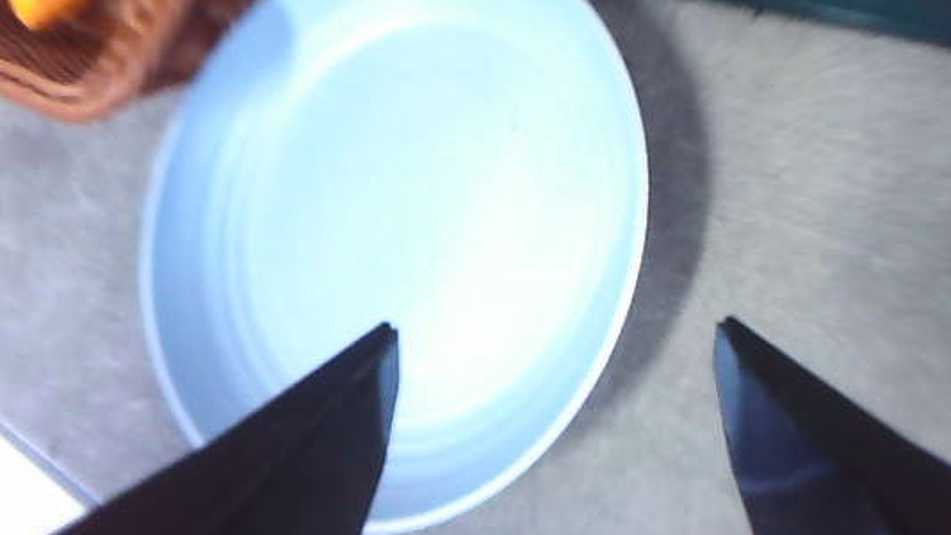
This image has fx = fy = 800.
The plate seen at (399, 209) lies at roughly 29 cm from the camera.
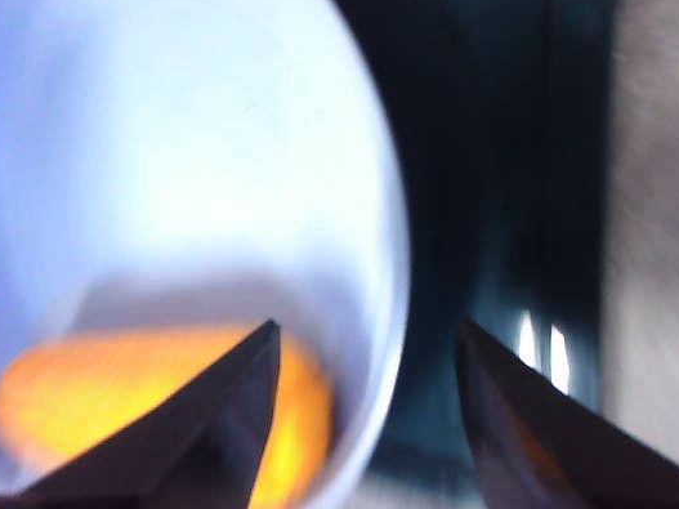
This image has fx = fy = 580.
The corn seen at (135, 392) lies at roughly 15 cm from the camera.
